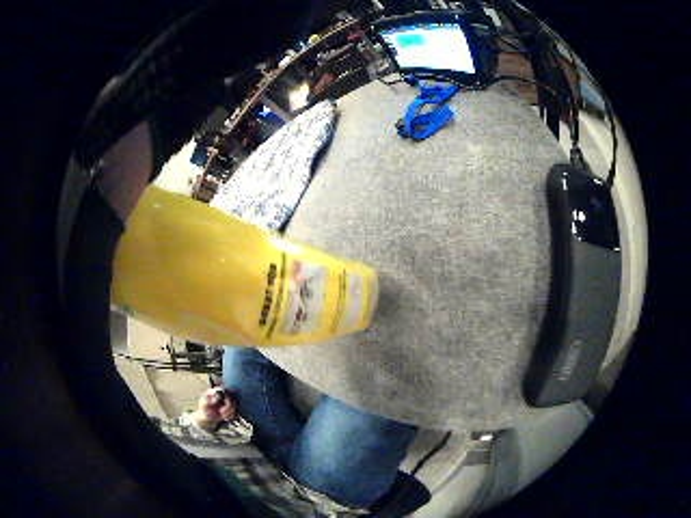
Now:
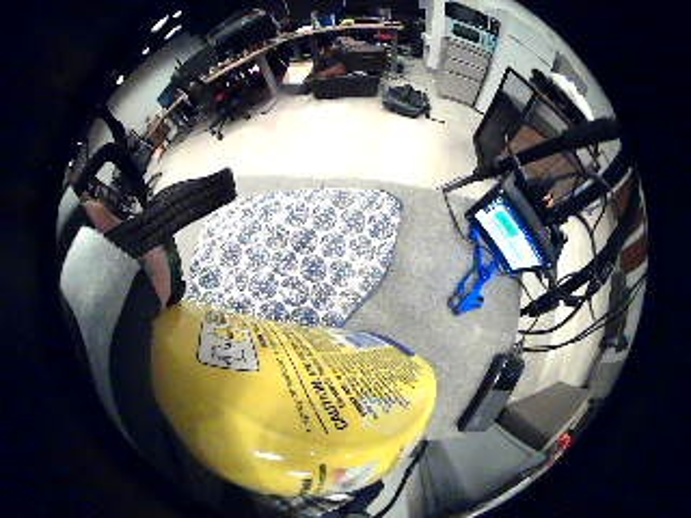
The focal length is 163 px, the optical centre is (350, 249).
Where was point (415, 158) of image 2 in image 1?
hidden
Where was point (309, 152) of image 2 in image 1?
hidden
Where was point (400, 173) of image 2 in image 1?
hidden
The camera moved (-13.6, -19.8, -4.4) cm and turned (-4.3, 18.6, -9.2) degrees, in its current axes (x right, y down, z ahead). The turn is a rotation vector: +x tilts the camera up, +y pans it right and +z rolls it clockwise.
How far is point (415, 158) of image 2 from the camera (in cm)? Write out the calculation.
Match in image 1: hidden, so can't triangulate
Depth by eye ≈ 89.6 cm
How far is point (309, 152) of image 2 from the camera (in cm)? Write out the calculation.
Match in image 1: hidden, so can't triangulate
Depth by eye ≈ 100.9 cm
